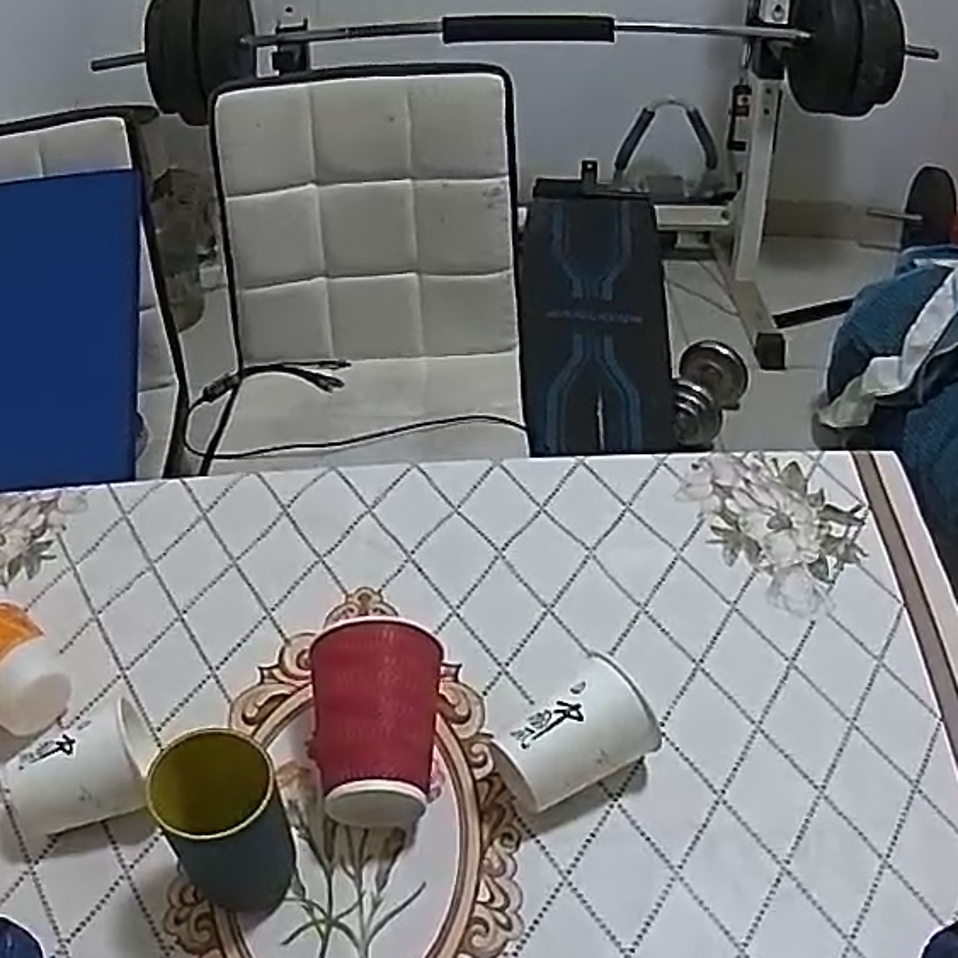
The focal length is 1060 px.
Is it wrong to say that the red cup at (370, 671) sits left of the white paper cup at (596, 725) from the camera's point of view? no
Compared with the red cup at (370, 671), which side edge of the frame is the white paper cup at (596, 725) closer to, right or left? right
